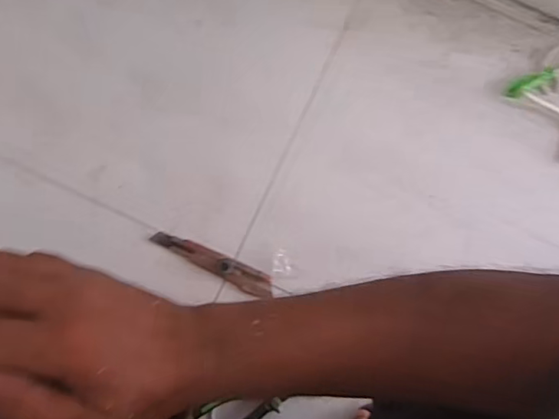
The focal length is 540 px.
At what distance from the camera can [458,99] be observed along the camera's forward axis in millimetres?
802

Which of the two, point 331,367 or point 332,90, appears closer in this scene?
point 331,367

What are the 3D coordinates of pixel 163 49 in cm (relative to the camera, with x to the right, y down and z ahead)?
(-16.6, -22.4, 77.3)

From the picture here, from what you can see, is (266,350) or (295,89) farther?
(295,89)

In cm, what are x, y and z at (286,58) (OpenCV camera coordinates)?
(0.6, -20.8, 78.5)

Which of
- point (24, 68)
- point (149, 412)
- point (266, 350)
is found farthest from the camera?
point (24, 68)

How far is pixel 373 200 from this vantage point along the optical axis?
0.77m

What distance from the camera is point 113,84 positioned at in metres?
0.74

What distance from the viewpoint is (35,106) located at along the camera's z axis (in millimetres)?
710

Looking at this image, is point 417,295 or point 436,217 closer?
point 417,295

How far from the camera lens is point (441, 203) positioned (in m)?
0.78

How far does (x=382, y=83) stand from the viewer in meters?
0.80

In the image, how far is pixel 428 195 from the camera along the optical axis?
2.563 feet

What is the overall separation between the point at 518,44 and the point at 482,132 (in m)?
0.14

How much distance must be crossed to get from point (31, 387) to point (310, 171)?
58.1 centimetres

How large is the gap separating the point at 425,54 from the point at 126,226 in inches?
18.89

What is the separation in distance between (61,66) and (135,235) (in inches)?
10.17

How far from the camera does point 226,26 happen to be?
31.09 inches

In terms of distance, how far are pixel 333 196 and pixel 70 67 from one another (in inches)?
15.88

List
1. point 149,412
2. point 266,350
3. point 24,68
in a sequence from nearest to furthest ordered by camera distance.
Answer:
point 149,412, point 266,350, point 24,68

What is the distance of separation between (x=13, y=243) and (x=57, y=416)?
49.5cm

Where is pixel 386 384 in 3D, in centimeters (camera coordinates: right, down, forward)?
(5.5, 9.2, 28.1)

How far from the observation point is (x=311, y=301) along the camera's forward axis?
29.1cm
